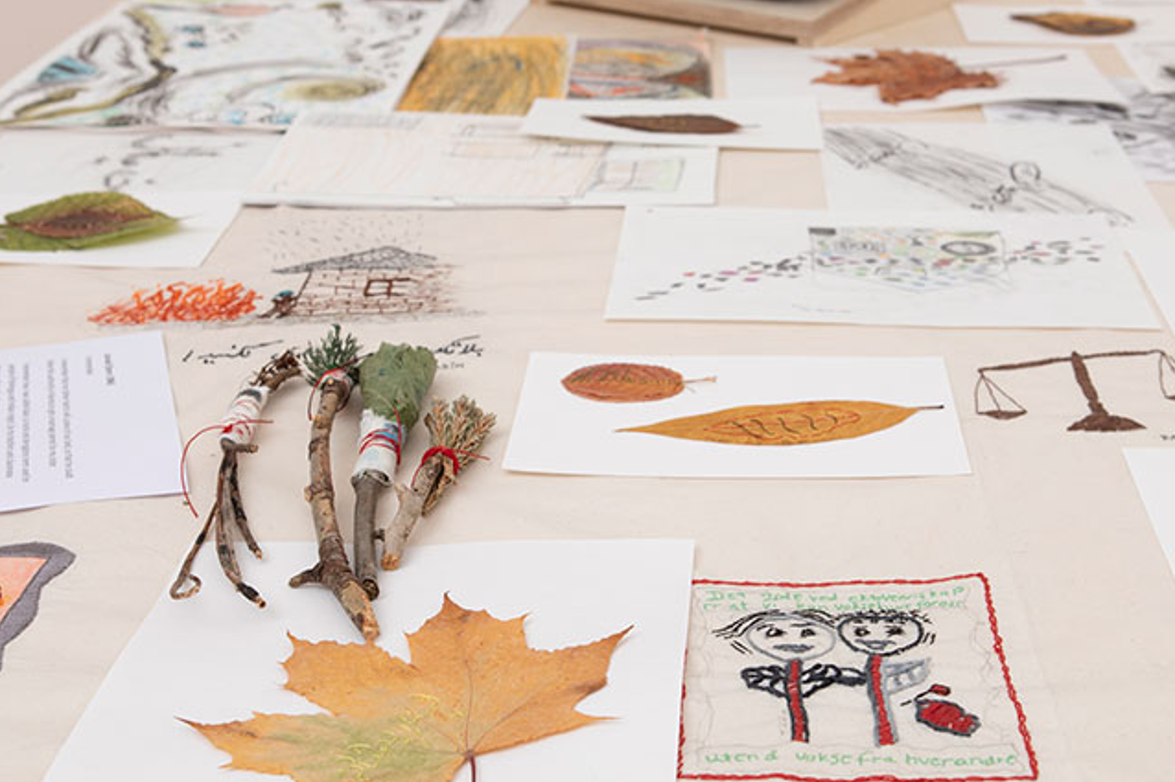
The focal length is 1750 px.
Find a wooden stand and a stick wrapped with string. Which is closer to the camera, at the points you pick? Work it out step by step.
Wooden stand: at (781, 11), depth ≈ 123.1 cm
Stick wrapped with string: at (227, 484), depth ≈ 73.5 cm
Compare the depths: 73.5 < 123.1
Closer to the camera: stick wrapped with string
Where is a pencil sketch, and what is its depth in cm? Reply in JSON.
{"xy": [221, 67], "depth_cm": 117.6}
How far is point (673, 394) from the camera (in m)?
0.81
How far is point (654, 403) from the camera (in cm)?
80.7
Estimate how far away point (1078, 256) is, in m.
0.93
